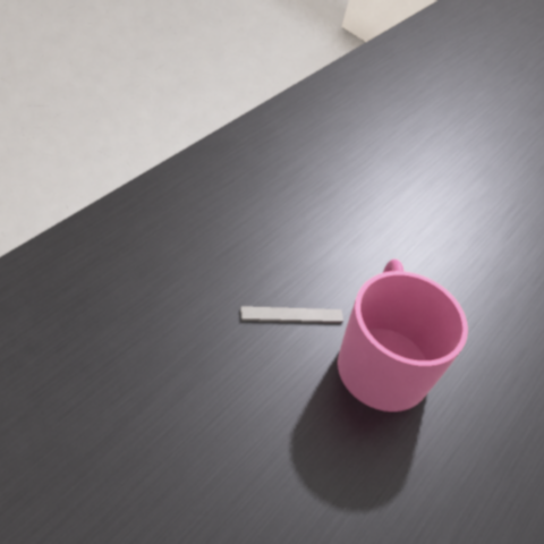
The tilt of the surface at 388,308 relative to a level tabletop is 86 deg.
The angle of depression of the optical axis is 49 deg.
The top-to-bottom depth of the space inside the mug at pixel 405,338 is 71 millimeters.
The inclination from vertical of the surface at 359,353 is 3 deg.
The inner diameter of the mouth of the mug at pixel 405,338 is 86 millimeters.
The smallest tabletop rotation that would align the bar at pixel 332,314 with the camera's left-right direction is 5 deg.
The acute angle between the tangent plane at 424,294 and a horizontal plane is 88 deg.
